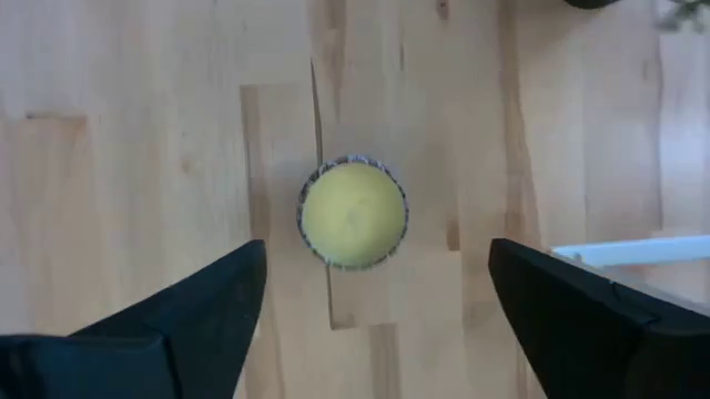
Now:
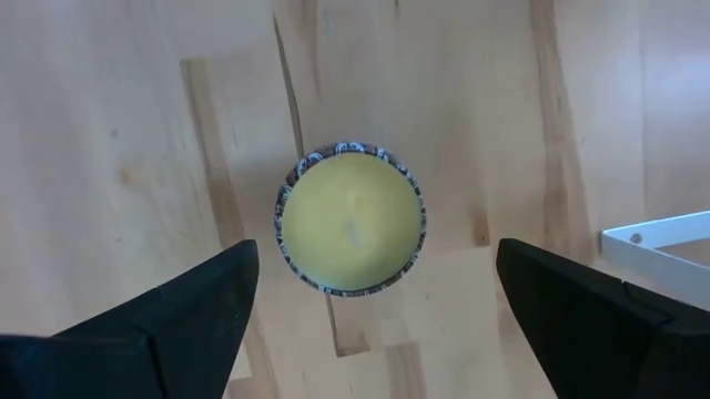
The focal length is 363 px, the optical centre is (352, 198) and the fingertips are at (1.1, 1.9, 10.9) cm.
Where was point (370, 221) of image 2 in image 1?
[367, 214]
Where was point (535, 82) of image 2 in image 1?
[502, 128]
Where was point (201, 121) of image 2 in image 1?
[248, 133]
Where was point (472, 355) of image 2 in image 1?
[439, 340]
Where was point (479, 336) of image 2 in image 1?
[447, 324]
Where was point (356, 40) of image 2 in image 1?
[370, 83]
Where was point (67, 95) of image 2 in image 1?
[152, 104]
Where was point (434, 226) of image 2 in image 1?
[415, 227]
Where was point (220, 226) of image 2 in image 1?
[252, 215]
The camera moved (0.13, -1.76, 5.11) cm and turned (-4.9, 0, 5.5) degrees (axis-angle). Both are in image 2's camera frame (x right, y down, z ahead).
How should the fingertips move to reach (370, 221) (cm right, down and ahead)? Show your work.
In image 1: (367, 214)
Lens distortion: small
Without the rotation = (367, 214) rotated by (4.9, 0, -5.5) degrees = (367, 181)
Disparity in y = 181 - 221 = -40 px
Pixels from centre = 181 - 198 = -17 px
Depth = (focal length × move down - pixels from centre × move ahead) / disparity = (363 × (-1.76) - (-17) × 5.11) / (-40) = (-638.88 - (-86.87)) / (-40) = -552.01 / (-40) = 13.8 cm
Right of the camera = (x - centre x) × depth / focal length = (370 - 352) × 13.8 / 363 = 0.7 cm
Down from the camera = (y - centre y) × depth / focal length = (221 - 198) × 13.8 / 363 = 0.9 cm
From the fingertips = (right, down, depth) - fingertips = (0.7, 0.9, 13.8) - (1.1, 1.9, 10.9) = (-0.4, -1.0, 2.9) cm
Is that point where the fingertips would close? no
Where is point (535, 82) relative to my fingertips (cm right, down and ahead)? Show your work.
In image 1: (502, 128)
Lens distortion: small
Without the rotation = (502, 128) rotated by (4.9, 0, -5.5) degrees = (496, 81)
Disparity in x = 496 - 535 = -39 px
Pixels from centre = 496 - 352 = 144 px
Depth = (focal length × move right - pixels from centre × move ahead) / disparity = (363 × 0.13 - 144 × 5.11) / (-39) = (47.19 - 735.84) / (-39) = -688.65 / (-39) = 17.7 cm
Right of the camera = (x - centre x) × depth / focal length = (535 - 352) × 17.7 / 363 = 8.9 cm
Down from the camera = (y - centre y) × depth / focal length = (82 - 198) × 17.7 / 363 = -5.7 cm
From the fingertips = (right, down, depth) - fingertips = (8.9, -5.7, 17.7) - (1.1, 1.9, 10.9) = (7.8, -7.6, 6.8) cm
Is that point where the fingertips would close? no
